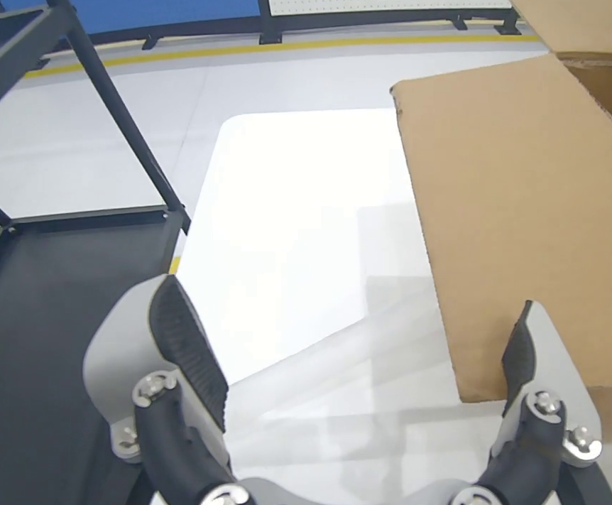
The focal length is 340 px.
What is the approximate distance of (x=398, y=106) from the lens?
233 mm

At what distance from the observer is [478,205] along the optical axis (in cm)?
15.8

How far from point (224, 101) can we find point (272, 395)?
1793mm

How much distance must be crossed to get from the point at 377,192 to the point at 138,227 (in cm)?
52.7

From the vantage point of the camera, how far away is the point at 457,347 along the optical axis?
119 mm

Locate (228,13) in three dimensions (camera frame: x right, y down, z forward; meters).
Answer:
(-0.450, -1.400, 2.135)

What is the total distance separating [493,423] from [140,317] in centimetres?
24.9

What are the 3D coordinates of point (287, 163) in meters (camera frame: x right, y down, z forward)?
(-0.022, -0.110, 0.434)

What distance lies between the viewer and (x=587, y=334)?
0.356 ft

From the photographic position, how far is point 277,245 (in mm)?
355

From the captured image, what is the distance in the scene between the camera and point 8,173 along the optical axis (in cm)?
159.7

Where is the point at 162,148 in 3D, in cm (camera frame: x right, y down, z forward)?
(-62.1, -45.4, 159.8)

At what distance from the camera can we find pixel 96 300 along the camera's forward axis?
615mm

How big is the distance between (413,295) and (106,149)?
67.67 inches

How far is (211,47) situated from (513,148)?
7.877 ft

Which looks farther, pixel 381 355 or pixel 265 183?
pixel 265 183

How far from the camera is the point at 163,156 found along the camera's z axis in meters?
1.56

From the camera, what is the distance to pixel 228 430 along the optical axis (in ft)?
0.83

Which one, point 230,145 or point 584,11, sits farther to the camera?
point 230,145

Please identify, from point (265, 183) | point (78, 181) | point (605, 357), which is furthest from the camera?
point (78, 181)

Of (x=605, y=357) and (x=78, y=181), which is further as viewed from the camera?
(x=78, y=181)

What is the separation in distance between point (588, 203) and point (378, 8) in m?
2.38

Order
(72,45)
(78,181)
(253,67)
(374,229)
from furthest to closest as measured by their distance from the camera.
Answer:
(253,67), (78,181), (72,45), (374,229)
